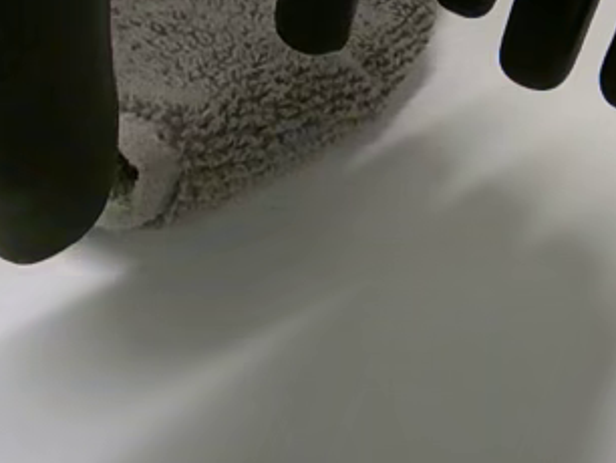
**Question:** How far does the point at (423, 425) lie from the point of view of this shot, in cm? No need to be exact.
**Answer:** 21 centimetres from the camera.

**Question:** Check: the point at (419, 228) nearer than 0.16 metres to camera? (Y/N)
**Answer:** N

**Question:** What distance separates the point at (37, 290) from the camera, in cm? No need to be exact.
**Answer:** It's about 23 centimetres away.

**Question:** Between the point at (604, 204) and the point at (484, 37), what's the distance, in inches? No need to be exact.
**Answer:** Somewhere around 4 inches.

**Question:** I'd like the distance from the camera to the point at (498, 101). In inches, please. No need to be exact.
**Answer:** 12 inches, roughly.

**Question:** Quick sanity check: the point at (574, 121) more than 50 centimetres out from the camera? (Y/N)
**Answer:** N

